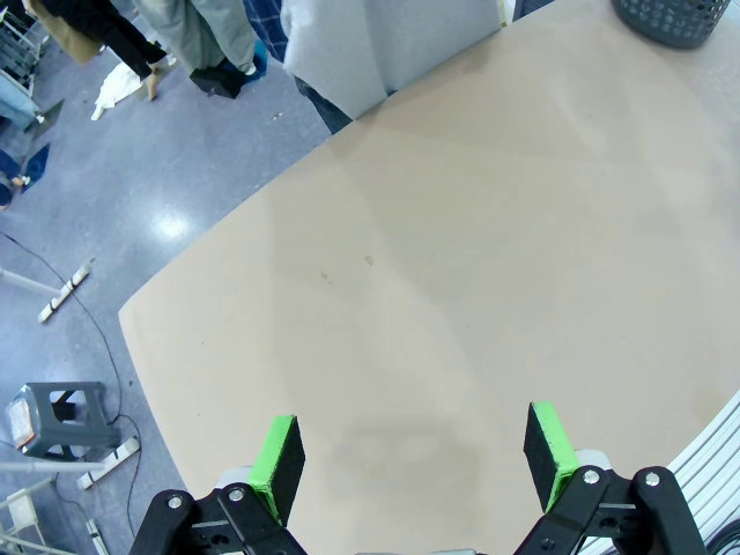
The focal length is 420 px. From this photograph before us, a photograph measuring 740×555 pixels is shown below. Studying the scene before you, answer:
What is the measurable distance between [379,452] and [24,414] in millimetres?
1546

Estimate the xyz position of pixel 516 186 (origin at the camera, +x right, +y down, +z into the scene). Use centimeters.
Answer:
(17.6, -11.2, 46.6)

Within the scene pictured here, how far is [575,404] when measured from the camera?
1.271 feet

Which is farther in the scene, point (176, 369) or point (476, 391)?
point (176, 369)

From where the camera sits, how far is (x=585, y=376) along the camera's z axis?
39.2 centimetres

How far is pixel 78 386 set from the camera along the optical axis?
4.779 feet

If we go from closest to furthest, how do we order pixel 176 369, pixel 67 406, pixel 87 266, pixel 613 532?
pixel 613 532 < pixel 176 369 < pixel 67 406 < pixel 87 266

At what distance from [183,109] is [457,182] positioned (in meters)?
1.93

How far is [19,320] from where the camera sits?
1881mm

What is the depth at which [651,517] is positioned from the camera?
0.07 m

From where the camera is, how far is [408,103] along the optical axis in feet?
1.75

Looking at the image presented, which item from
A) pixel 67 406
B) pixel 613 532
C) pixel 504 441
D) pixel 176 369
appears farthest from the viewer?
pixel 67 406

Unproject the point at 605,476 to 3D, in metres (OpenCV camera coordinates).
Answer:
(0.058, 0.047, 0.082)

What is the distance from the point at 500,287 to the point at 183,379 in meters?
0.42

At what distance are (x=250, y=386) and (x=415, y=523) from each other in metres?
0.25

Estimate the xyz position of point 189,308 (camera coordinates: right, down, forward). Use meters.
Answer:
(-0.246, 0.037, 0.539)

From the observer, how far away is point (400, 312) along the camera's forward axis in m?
0.46

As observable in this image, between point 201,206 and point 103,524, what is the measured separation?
1556 millimetres

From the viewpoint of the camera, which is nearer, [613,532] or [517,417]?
[613,532]

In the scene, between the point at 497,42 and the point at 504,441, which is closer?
the point at 504,441

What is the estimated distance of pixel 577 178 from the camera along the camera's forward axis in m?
0.45

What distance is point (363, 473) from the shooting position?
42.5 cm

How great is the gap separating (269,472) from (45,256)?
261.2 centimetres
